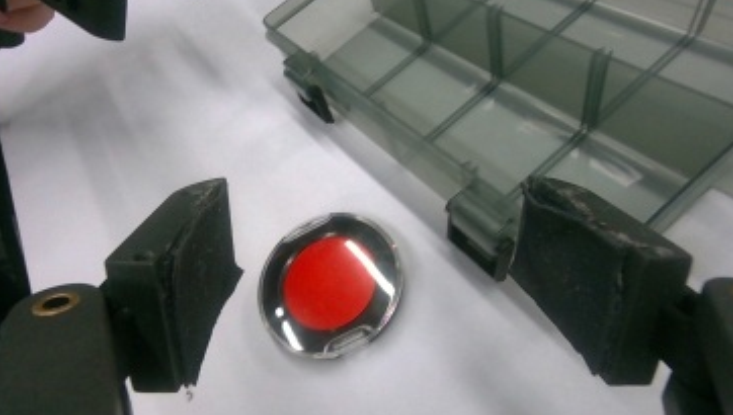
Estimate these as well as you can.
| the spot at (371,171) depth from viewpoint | 20.8 centimeters |
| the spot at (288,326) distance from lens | 17.3 centimeters |
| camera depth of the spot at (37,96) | 35.5 centimeters |
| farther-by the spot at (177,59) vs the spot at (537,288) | 21.7 centimeters |
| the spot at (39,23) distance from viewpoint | 25.6 centimeters |
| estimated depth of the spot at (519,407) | 14.2 centimeters |
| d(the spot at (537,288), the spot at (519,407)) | 6.6 centimeters |
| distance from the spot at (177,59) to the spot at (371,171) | 19.7 centimeters |
